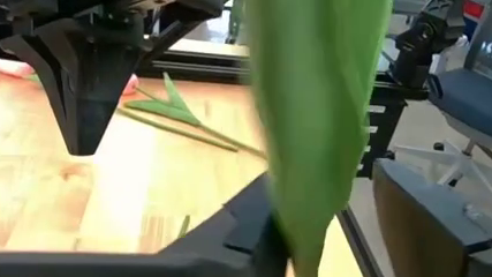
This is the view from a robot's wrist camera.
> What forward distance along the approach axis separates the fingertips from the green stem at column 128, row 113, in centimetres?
Roughly 34.7 centimetres ahead of the tips.
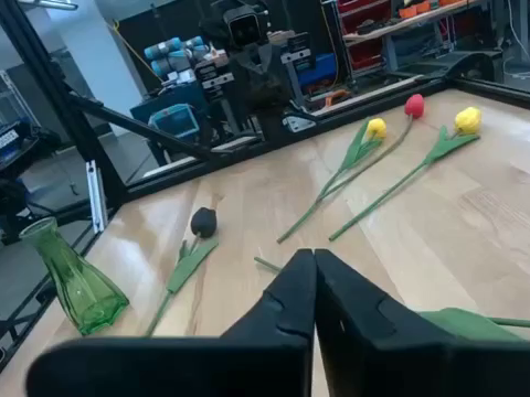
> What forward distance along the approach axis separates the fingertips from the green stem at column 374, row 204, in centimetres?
Roughly 30.7 centimetres ahead of the tips.
